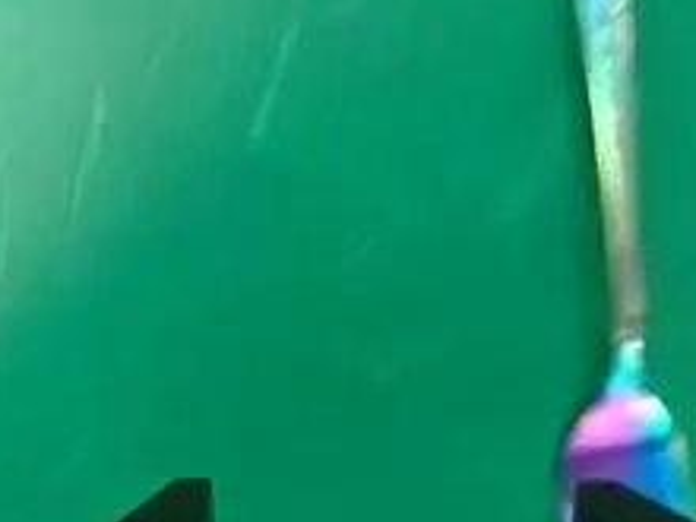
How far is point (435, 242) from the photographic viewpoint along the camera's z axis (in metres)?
0.19

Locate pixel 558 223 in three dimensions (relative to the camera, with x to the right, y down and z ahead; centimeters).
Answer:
(3.8, -0.7, 19.2)

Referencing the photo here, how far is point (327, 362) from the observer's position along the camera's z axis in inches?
7.23

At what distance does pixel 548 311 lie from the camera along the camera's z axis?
7.53 inches

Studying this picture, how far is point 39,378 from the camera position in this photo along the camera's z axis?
0.574 ft

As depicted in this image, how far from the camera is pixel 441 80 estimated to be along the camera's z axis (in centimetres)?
18.8

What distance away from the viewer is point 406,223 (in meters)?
0.19

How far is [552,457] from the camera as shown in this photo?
0.627 feet

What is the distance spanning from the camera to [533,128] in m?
0.19

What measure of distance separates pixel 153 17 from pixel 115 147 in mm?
23

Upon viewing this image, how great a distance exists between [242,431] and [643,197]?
0.282 ft

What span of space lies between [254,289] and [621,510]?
97mm

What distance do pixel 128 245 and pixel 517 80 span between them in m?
0.08

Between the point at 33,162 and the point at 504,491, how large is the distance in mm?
103

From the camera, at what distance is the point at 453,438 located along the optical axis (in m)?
0.19

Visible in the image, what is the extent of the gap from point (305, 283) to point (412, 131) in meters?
0.03

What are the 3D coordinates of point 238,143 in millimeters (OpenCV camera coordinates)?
(-19, -20, 181)

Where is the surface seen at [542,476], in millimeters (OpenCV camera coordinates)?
(36, 40, 191)
